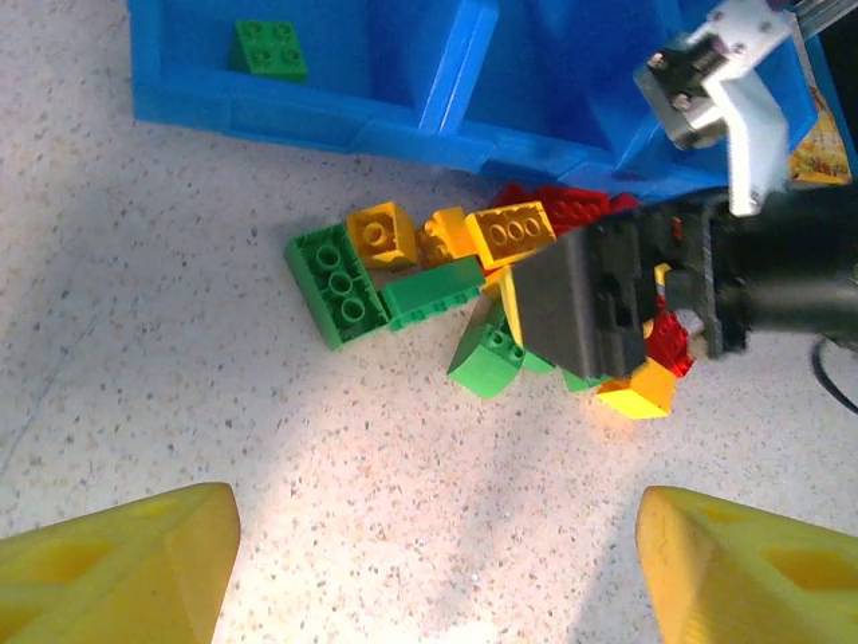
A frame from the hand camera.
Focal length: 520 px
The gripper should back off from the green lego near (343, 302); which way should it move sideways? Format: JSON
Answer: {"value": "right"}
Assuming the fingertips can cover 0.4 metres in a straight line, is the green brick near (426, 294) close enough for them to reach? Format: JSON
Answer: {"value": true}
